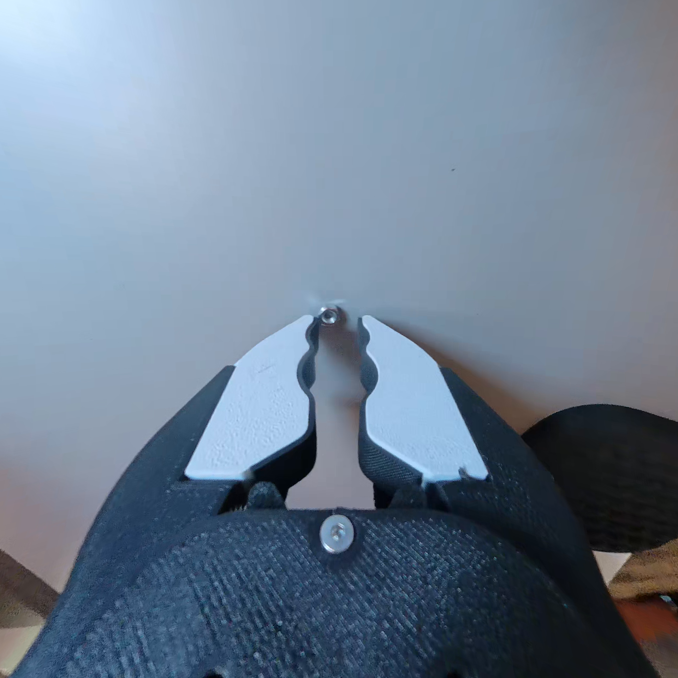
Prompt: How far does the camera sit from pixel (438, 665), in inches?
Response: Roughly 1.5 inches

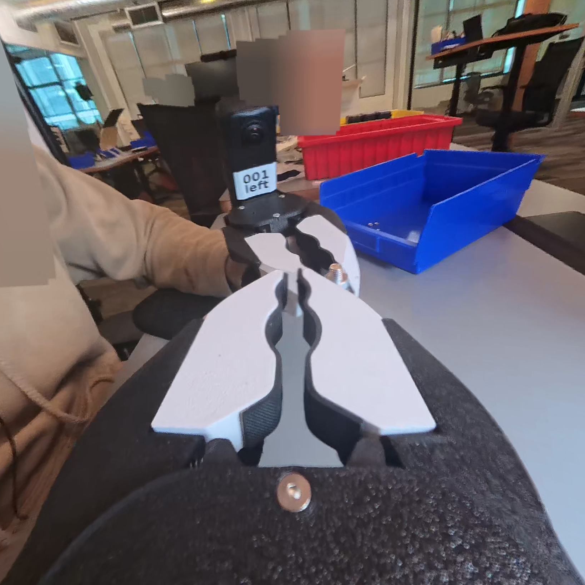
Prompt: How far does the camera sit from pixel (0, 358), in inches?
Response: Roughly 9.0 inches

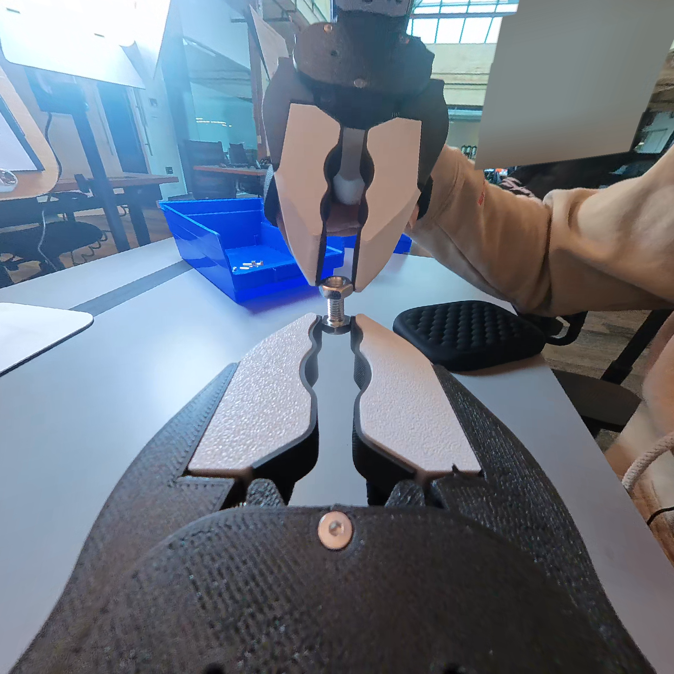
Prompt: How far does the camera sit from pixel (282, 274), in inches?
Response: Roughly 17.0 inches

